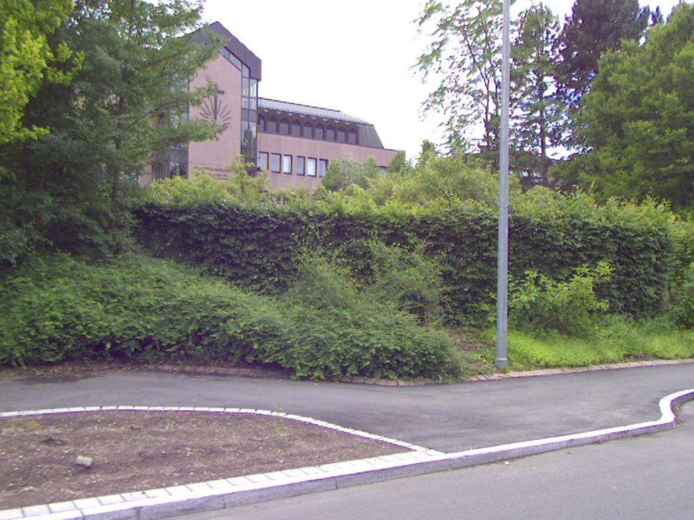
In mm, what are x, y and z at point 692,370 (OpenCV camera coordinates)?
(5404, 1691, 10795)

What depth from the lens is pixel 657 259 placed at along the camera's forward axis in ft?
47.5

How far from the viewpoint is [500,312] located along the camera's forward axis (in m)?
10.9

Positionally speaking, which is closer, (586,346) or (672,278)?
(586,346)

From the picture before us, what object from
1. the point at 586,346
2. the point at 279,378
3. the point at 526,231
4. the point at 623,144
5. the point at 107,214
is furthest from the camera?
the point at 623,144

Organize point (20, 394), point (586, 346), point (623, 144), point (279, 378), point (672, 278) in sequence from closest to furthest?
point (20, 394) < point (279, 378) < point (586, 346) < point (672, 278) < point (623, 144)

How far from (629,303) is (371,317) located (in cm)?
668

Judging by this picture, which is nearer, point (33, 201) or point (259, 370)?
point (259, 370)

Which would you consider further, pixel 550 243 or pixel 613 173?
pixel 613 173

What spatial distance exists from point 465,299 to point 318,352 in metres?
4.14

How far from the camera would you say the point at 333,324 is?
8.97 metres

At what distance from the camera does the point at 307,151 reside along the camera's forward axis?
66881 millimetres

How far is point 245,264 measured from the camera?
11.6 meters

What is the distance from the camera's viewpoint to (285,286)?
1074 cm

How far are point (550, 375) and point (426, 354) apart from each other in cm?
195

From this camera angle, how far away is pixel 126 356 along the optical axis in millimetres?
9178

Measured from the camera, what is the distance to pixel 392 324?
9.02 metres

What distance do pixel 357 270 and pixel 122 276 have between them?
4.10 m

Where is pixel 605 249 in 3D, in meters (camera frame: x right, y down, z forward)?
(4.75, -0.17, 12.64)

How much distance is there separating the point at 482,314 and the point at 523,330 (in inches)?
27.3

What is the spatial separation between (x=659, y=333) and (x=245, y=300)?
791 cm

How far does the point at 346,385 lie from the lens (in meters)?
8.26

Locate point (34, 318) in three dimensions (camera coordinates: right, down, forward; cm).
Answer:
(-416, 75, 836)
